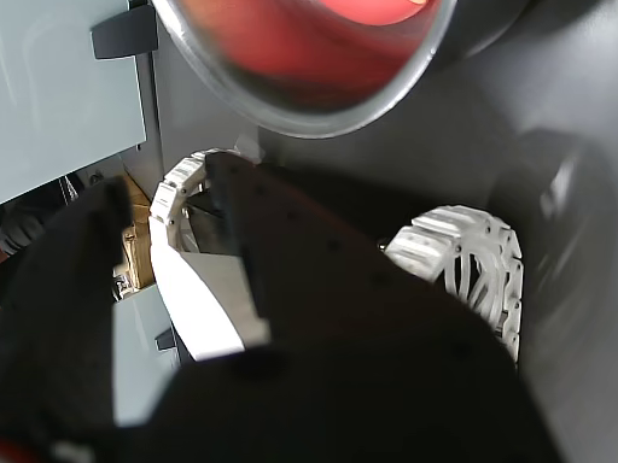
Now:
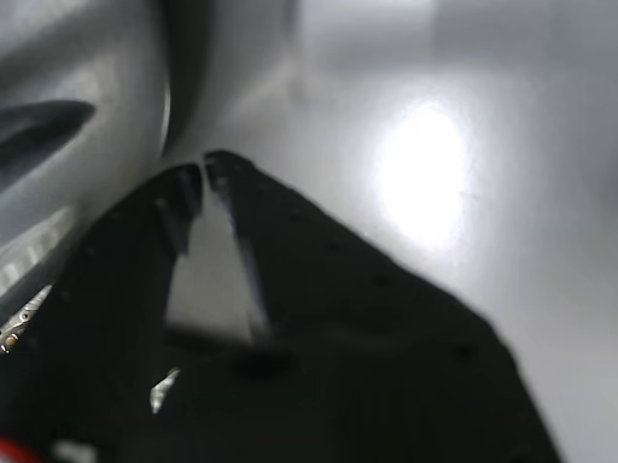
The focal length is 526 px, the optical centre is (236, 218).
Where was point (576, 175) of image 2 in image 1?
out of view
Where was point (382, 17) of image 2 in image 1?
out of view
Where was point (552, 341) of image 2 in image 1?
out of view
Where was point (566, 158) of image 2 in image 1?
out of view
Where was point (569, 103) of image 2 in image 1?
out of view
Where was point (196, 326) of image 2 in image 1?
[424, 192]
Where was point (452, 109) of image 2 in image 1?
out of view
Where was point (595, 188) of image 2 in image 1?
out of view
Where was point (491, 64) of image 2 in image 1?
out of view
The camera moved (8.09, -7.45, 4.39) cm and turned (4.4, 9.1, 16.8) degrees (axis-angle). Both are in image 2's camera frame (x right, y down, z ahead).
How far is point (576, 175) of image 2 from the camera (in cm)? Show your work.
In image 1: out of view, so can't triangulate
Depth ≈ 9.7 cm
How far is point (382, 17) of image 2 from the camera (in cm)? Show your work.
In image 1: out of view, so can't triangulate
Depth ≈ 10.6 cm
